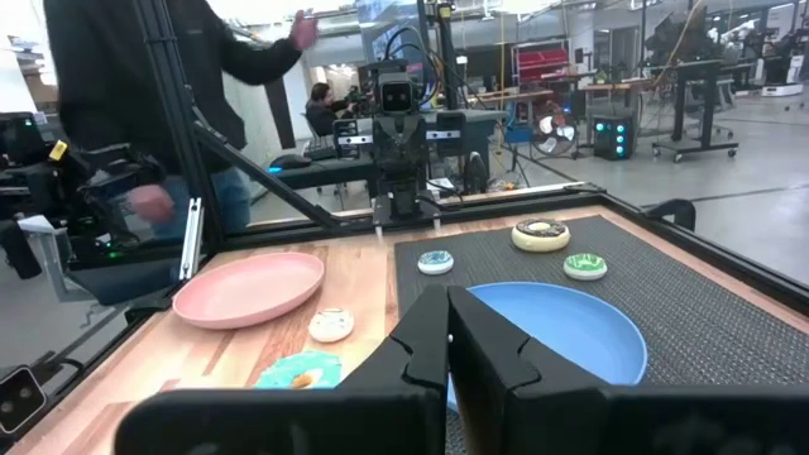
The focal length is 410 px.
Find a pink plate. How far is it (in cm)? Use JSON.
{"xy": [248, 291], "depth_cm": 57.2}
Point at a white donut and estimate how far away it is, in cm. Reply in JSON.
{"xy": [330, 326], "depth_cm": 44.7}
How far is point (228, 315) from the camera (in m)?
0.516
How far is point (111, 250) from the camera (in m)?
0.774
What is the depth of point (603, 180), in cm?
337.2
